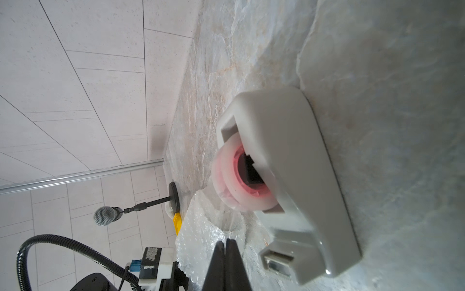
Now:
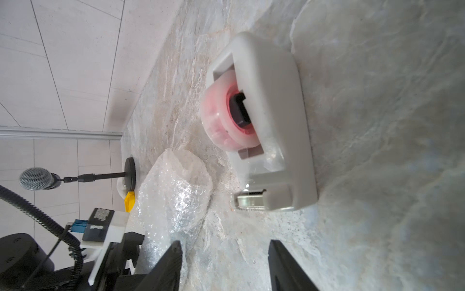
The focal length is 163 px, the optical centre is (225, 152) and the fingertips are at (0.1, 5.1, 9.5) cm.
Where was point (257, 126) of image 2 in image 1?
[271, 186]
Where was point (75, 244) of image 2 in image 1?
[134, 282]
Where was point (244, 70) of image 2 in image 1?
[247, 136]
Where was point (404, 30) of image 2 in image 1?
[444, 60]
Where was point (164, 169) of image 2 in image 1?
[197, 213]
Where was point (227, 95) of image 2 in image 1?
[235, 158]
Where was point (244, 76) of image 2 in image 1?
[247, 142]
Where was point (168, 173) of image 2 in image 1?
[201, 218]
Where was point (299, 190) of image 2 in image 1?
[332, 255]
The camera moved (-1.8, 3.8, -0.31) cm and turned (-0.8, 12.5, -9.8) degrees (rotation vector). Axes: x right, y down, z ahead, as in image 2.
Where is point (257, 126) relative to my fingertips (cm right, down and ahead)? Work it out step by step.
In image 1: (271, 186)
Lens distortion: small
With the camera's turn undone = (271, 186) rotated by (0.8, -12.5, 9.8) degrees = (228, 187)
Shift in y = 187 - 126 = 61 px
Pixels from centre = 187 - 152 = 35 px
Depth = (focal length · move down - pixels from centre · move ahead) / shift = (163 · 3.8 - 35 · (-0.31)) / 61 = (619.4 - (-10.85)) / 61 = 630.25 / 61 = 10.3 cm
Right of the camera = (x - centre x) · depth / focal length = (257 - 225) · 10.3 / 163 = 2.0 cm
Down from the camera = (y - centre y) · depth / focal length = (126 - 152) · 10.3 / 163 = -1.6 cm
From the fingertips = (right, down, depth) - fingertips = (2.0, -1.6, 10.3) - (0.1, 5.1, 9.5) = (1.9, -6.7, 0.8) cm
If I closed now, would that point be between the fingertips? no
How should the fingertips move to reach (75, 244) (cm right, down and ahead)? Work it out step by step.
In image 1: (134, 282)
Lens distortion: small, but non-square pixels can throw off triangulation
Depth ≈ 22.2 cm
Right of the camera ≈ -20.6 cm
Down from the camera ≈ 11.7 cm
From the fingertips = (right, down, depth) - fingertips = (-20.6, 11.7, 22.2) - (0.1, 5.1, 9.5) = (-20.7, 6.6, 12.7) cm
If I closed now, would that point be between the fingertips? no
